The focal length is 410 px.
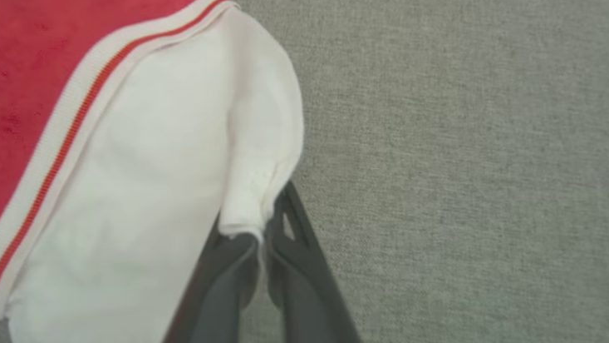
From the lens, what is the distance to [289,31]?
0.18 meters

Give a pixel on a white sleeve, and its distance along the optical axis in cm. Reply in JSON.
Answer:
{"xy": [146, 183], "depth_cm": 13.2}

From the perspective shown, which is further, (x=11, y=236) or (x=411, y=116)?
(x=411, y=116)

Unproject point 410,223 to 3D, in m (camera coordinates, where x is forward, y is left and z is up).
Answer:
(0.158, -0.038, -0.019)

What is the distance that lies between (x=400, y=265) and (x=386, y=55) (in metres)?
0.09

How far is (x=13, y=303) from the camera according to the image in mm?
121

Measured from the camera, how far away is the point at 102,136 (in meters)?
0.14

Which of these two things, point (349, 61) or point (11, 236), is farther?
point (349, 61)

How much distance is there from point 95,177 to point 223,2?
9.2 cm

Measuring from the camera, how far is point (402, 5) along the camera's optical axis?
0.642 ft

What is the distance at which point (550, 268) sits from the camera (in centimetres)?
15.9

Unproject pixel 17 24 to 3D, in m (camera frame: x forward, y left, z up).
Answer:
(0.154, 0.122, 0.063)

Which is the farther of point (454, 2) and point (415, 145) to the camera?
point (454, 2)

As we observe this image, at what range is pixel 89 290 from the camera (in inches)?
4.80

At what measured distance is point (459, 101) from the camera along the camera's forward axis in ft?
0.59

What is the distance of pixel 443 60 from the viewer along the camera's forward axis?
0.611 ft

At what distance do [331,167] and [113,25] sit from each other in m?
0.11

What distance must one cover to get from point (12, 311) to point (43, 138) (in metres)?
0.06
